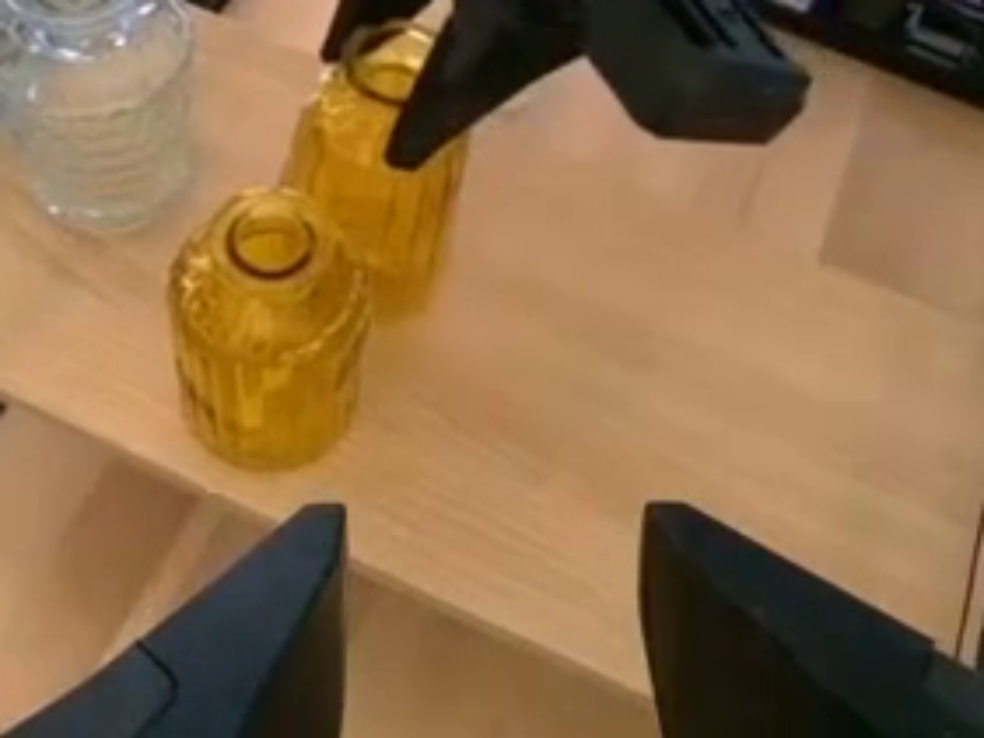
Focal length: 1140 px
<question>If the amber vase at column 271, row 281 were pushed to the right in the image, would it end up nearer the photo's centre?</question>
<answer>Yes.</answer>
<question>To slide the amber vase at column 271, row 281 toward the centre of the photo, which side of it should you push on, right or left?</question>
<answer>Left.</answer>
